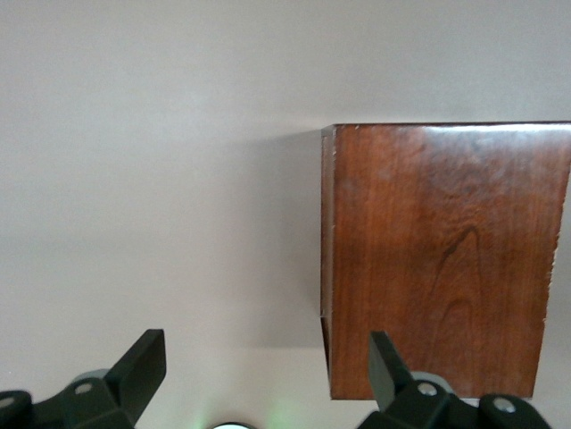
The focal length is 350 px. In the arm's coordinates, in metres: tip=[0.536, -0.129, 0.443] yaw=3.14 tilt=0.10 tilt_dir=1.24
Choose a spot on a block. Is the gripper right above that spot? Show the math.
Block: at (441, 214)
Going straight down, the gripper lands at: (290, 206)
Offset right in the picture ~ 0.176 m
Offset up in the picture ~ 0.019 m, ignoring height (the point only appears below the landing spot because of the viewpoint)
Picture right, in the arm's axes = (cos(yaw), sin(yaw)) = (cos(3.14), sin(3.14)) = (-1.000, 0.002)
Picture up, in the arm's axes = (-sin(yaw), cos(yaw)) = (-0.002, -1.000)
Move = offset right * picture right + offset up * picture up = 0.176 * (-1.000, 0.002) + 0.019 * (-0.002, -1.000) = (-0.176, -0.019) m
New position = tip + move = (0.536, -0.129) + (-0.176, -0.019) = (0.360, -0.148) m
Distance to move = sqrt((-0.176)**2 + (-0.019)**2) = 0.177 m
Lined up (within 0.02 m)? 0.177 >= 0.02, so no
